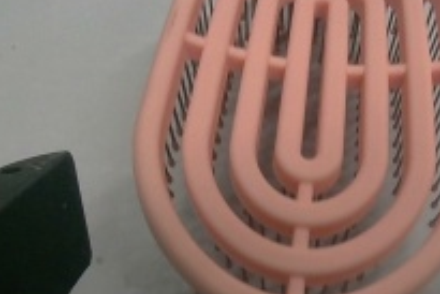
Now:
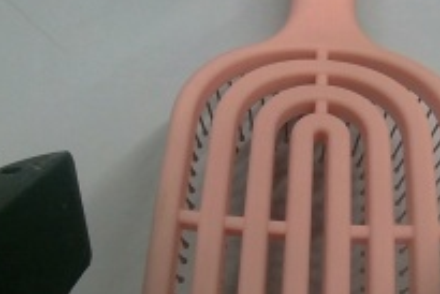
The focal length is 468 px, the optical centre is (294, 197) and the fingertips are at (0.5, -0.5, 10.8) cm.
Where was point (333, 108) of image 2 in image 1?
out of view
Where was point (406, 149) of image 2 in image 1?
[402, 18]
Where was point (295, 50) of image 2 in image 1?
out of view
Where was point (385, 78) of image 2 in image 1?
out of view
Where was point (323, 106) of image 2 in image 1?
out of view
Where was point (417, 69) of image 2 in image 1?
out of view
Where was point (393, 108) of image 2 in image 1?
out of view
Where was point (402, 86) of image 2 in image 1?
out of view
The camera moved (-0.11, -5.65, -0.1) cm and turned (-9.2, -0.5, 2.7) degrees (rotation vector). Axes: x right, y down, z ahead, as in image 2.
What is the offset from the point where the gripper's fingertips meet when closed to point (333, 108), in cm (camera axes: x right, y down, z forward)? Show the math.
In image 1: out of view, so can't triangulate
Depth by eye ≈ 12.4 cm
Right of the camera = (x - centre x) * depth / focal length = (333 - 294) * 12.4 / 468 = 1.0 cm
Down from the camera = (y - centre y) * depth / focal length = (108 - 197) * 12.4 / 468 = -2.4 cm
From the fingertips = (right, down, depth) - fingertips = (1.0, -2.4, 12.4) - (0.5, -0.5, 10.8) = (0.5, -1.9, 1.6) cm
If I closed now, would that point be between the fingertips? no
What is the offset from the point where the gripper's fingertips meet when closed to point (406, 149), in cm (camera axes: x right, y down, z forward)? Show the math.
In image 1: (402, 18)
Lens distortion: small
With the camera's turn undone = (402, 18) rotated by (9.2, 0.5, -2.7) degrees = (404, -81)
Shift in y = -81 - 149 = -230 px
Pixels from centre = -81 - 197 = -278 px
Depth = (focal length * move down - pixels from centre * move ahead) / shift = (468 * (-5.65) - (-278) * (-0.1)) / (-230) = (-2644.2 - 27.8) / (-230) = -2672 / (-230) = 11.6 cm
Right of the camera = (x - centre x) * depth / focal length = (406 - 294) * 11.6 / 468 = 2.8 cm
Down from the camera = (y - centre y) * depth / focal length = (149 - 197) * 11.6 / 468 = -1.2 cm
From the fingertips = (right, down, depth) - fingertips = (2.8, -1.2, 11.6) - (0.5, -0.5, 10.8) = (2.3, -0.7, 0.8) cm
If I closed now, would that point be between the fingertips? maybe
